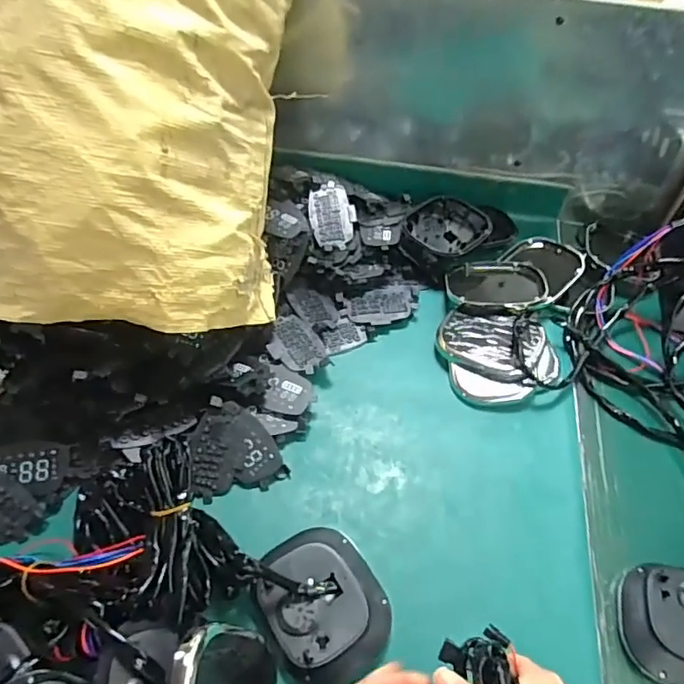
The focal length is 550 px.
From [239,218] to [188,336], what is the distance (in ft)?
0.486

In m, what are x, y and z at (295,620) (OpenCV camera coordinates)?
(-0.044, 0.268, 0.519)

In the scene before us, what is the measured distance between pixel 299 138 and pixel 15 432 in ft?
2.014

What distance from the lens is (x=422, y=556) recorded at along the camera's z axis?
56.8cm

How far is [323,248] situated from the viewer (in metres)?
0.818

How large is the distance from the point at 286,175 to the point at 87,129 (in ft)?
1.318

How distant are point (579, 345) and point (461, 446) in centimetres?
24.8

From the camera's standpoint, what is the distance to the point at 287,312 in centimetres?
78.0

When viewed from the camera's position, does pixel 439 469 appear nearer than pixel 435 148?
Yes

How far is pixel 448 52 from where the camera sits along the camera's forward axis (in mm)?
1240

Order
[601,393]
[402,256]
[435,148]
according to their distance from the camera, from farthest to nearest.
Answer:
[435,148] > [402,256] > [601,393]

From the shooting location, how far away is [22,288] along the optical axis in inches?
22.64

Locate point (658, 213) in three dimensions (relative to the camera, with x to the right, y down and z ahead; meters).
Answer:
(0.540, -0.219, 0.915)

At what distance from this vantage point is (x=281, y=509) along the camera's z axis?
0.617 m

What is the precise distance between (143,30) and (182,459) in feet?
1.363

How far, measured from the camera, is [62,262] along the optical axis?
0.558 m

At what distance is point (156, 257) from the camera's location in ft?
1.896

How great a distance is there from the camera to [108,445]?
63.7 centimetres

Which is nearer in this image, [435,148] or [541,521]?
[541,521]

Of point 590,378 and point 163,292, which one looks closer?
point 163,292

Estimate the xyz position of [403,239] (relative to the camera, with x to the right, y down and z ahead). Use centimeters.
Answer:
(9.8, -16.0, 86.2)

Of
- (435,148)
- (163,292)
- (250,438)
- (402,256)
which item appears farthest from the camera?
(435,148)

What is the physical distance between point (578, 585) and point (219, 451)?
16.84 inches
